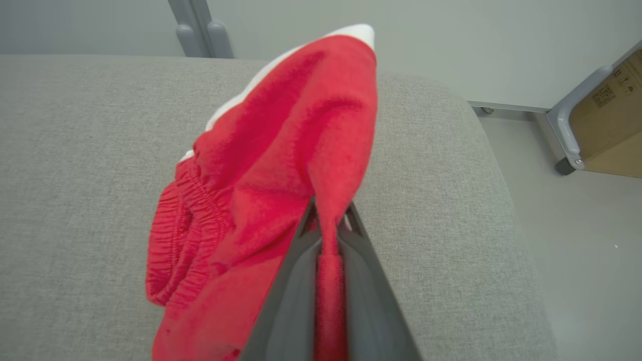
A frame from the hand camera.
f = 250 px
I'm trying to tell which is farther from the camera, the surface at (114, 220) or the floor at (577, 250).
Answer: floor at (577, 250)
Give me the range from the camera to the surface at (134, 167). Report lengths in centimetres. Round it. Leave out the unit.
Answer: 19
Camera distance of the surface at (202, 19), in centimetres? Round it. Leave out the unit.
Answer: 47
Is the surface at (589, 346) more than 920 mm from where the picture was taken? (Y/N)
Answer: N.
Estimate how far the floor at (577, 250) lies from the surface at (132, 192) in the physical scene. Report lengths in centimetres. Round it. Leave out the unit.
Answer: 91
